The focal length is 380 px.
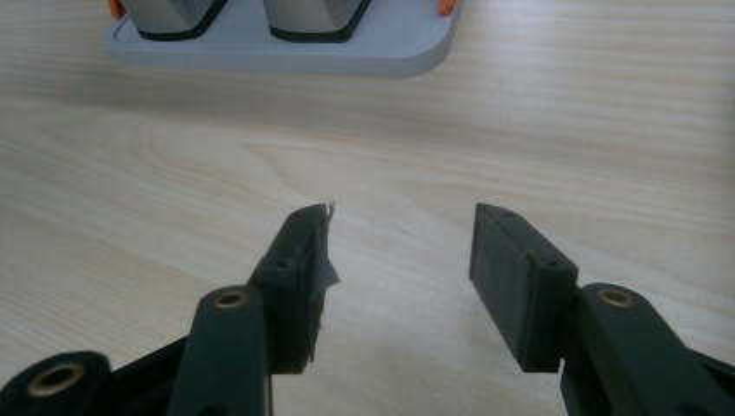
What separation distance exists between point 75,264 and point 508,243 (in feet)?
0.663

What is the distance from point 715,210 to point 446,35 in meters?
0.131

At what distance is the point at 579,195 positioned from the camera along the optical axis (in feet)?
0.472

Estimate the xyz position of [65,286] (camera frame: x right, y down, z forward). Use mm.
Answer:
(-144, 37, 178)

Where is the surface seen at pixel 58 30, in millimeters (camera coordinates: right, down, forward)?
(-246, -143, 299)

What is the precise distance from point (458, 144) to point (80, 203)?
0.200 metres

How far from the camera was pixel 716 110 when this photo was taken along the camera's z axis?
0.147 metres

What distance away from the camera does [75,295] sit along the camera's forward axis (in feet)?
0.574

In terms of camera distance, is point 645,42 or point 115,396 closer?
point 115,396

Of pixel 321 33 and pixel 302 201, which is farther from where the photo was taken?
pixel 321 33

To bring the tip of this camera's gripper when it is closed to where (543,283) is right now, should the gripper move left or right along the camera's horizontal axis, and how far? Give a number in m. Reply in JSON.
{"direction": "right", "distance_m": 0.025}

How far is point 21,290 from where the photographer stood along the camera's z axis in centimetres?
18.3

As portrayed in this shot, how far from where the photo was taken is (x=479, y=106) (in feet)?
0.567

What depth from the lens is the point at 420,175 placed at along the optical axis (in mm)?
163

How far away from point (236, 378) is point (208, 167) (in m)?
0.161

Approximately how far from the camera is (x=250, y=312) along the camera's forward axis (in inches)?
2.52

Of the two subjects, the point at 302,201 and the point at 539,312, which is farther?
the point at 302,201

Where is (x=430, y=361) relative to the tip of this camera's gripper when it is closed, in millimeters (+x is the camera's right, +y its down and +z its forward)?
(13, 44, 17)

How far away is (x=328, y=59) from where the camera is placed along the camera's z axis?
19.5cm

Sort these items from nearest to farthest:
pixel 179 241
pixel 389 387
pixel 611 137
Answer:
pixel 389 387 → pixel 611 137 → pixel 179 241

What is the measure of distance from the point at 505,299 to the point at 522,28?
161 millimetres

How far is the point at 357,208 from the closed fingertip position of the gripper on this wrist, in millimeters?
52

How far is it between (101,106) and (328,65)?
155 mm

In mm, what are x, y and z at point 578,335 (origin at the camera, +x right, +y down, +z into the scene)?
(39, 23, 69)

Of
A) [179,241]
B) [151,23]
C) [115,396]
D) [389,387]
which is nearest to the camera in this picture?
[115,396]

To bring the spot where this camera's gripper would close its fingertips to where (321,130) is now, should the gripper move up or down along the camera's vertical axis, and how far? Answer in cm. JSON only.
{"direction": "up", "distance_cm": 4.7}

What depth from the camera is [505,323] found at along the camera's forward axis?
3.31 inches
